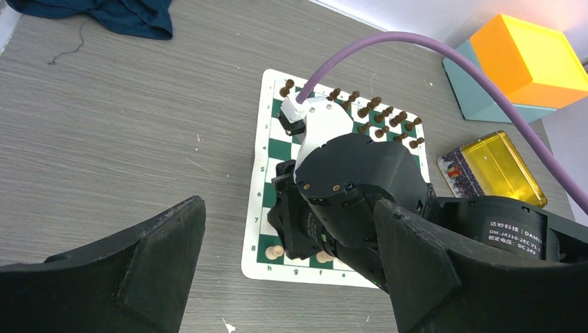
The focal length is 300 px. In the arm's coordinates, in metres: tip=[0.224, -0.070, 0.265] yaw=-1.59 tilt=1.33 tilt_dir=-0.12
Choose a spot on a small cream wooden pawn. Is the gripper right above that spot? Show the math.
Small cream wooden pawn: pixel (274, 251)
Spot straight below the gripper: (211, 264)
Error right in the picture ≈ 0.070 m
Error up in the picture ≈ 0.015 m
Picture right, in the arm's axes = (cos(yaw), sin(yaw)) = (cos(-1.59), sin(-1.59)) = (-0.019, -1.000)
Picture up, in the arm's axes = (-sin(yaw), cos(yaw)) = (1.000, -0.019)
Move = error right · picture right + error up · picture up = 0.070 · (-0.019, -1.000) + 0.015 · (1.000, -0.019) = (0.014, -0.070) m
New position = tip + move = (0.224, -0.070) + (0.014, -0.070) = (0.238, -0.140) m
Distance to move = √(0.014² + (-0.070)²) = 0.071 m
Lined up (within 0.02 m)? 0.071 ≥ 0.02, so no
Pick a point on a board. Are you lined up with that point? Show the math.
Board: pixel (276, 146)
Spot straight below the gripper: (211, 264)
Error right in the picture ≈ 0.076 m
Error up in the picture ≈ 0.176 m
Picture right, in the arm's axes = (cos(yaw), sin(yaw)) = (cos(-1.59), sin(-1.59)) = (-0.019, -1.000)
Picture up, in the arm's axes = (-sin(yaw), cos(yaw)) = (1.000, -0.019)
Move = error right · picture right + error up · picture up = 0.076 · (-0.019, -1.000) + 0.176 · (1.000, -0.019) = (0.175, -0.079) m
New position = tip + move = (0.224, -0.070) + (0.175, -0.079) = (0.399, -0.149) m
Distance to move = √(0.175² + (-0.079)²) = 0.192 m
Lined up (within 0.02 m)? 0.192 ≥ 0.02, so no
